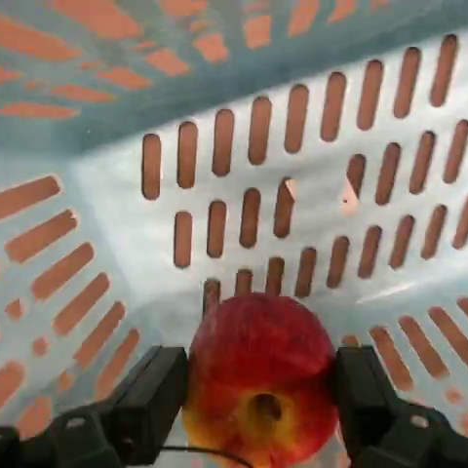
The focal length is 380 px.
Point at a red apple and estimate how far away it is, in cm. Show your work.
Location: (259, 375)
Edge pixels: (189, 380), (327, 380)
Size in pixels = 327 - 189 = 138 px
Real size ≈ 4.8 cm
Depth = focal length × real size / size in pixels = 380 × 4.8 / 138 = 13.2 cm
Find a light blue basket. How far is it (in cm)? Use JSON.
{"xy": [294, 195], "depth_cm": 23.0}
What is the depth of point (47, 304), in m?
0.168
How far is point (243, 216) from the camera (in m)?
0.232
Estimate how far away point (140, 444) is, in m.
0.098
